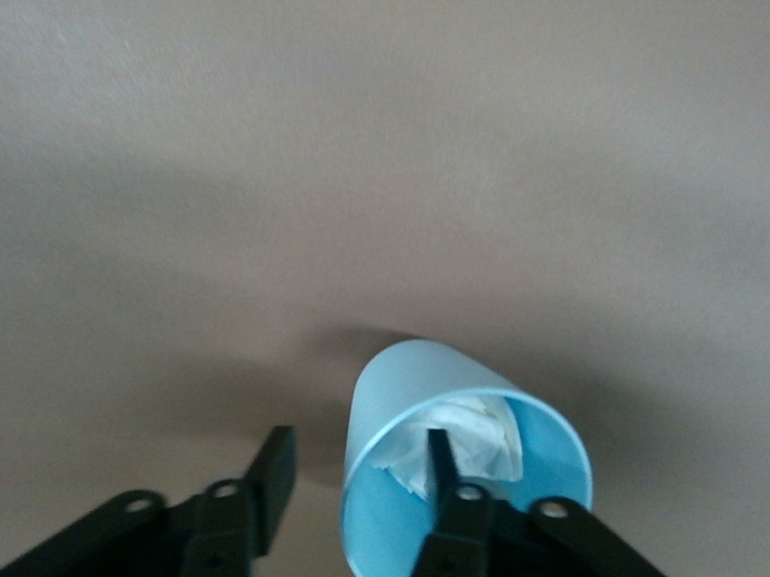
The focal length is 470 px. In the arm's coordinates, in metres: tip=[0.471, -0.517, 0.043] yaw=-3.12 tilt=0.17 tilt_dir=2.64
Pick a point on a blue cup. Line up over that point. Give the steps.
Blue cup: pixel (386, 522)
Spot straight below the gripper: (351, 417)
Offset right in the image ≈ 0.009 m
Offset up in the image ≈ -0.019 m
Image right, in the arm's axes = (cos(yaw), sin(yaw)) = (cos(-3.12), sin(-3.12)) = (-1.000, -0.022)
Image up, in the arm's axes = (-sin(yaw), cos(yaw)) = (0.022, -1.000)
Move = offset right × image right + offset up × image up = 0.009 × (-1.000, -0.022) + (-0.019) × (0.022, -1.000) = (-0.009, 0.019) m
Goal = tip + move = (0.471, -0.517) + (-0.009, 0.019) = (0.462, -0.498) m
Length of the move = √((-0.009)² + 0.019²) = 0.021 m
Lined up before the move (within 0.02 m)? 0.021 ≥ 0.02, so no
